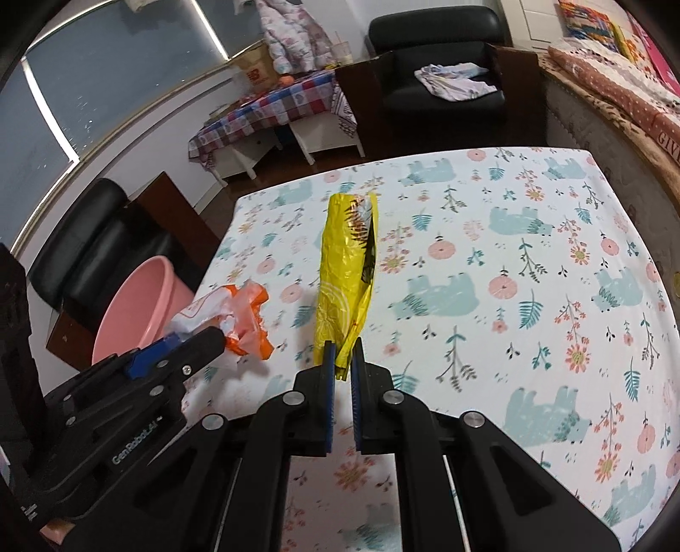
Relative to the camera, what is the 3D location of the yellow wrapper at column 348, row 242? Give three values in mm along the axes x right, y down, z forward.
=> (3, -17, 121)
